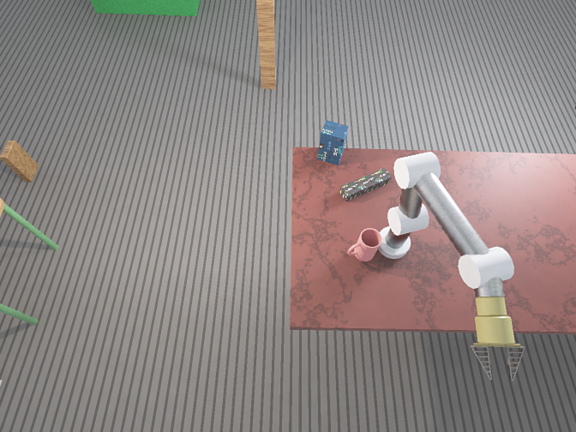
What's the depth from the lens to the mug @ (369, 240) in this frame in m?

Around 1.22 meters

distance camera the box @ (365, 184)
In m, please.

Around 1.32 meters

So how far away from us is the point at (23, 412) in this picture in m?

Around 1.57 meters

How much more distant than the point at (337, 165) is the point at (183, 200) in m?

Around 0.68 meters

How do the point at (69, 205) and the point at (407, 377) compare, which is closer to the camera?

The point at (407, 377)

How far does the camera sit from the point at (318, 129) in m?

Around 2.36 meters

